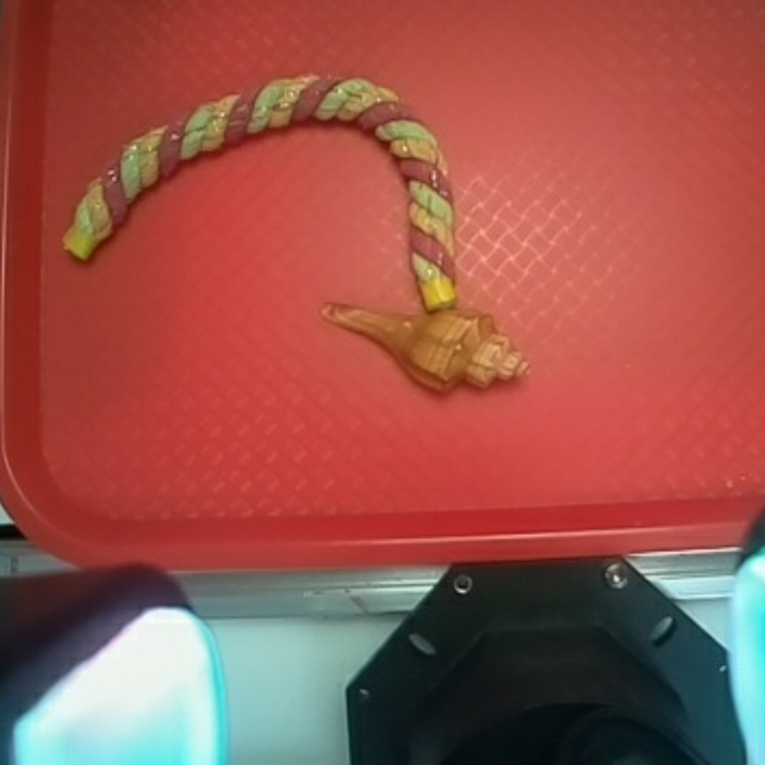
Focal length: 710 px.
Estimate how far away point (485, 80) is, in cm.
29.9
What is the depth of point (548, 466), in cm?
28.7
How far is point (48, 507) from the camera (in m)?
0.274
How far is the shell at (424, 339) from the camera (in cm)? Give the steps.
Actual size ~ 2.7 cm
Edges: (423, 384), (426, 315)
Size in the image = sqrt((426 - 423)**2 + (384 - 315)**2) = 69 px
Distance = focal length * actual size / size in the image = 710 * 2.7 / 69 = 27.8 cm
